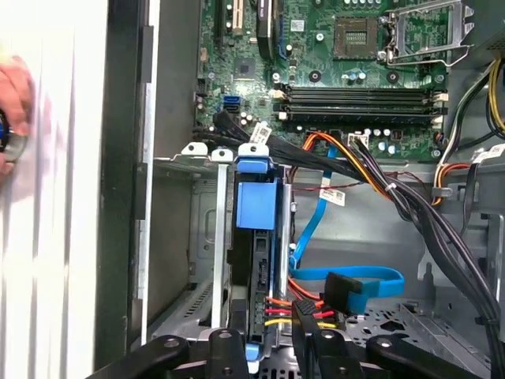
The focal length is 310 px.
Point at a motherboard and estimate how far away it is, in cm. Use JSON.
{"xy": [298, 66], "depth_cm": 31.4}
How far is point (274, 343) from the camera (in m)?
0.188
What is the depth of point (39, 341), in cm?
36.4
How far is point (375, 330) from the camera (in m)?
0.265
